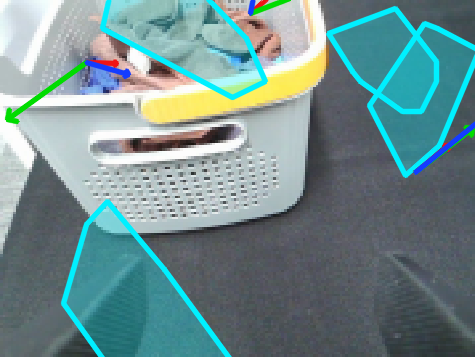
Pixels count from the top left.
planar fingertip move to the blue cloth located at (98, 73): 18.9cm to the left; 1.6cm up.
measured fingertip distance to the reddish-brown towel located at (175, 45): 37.2cm.
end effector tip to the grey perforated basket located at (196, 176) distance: 24.2cm.
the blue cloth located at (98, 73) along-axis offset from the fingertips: 40.4cm.
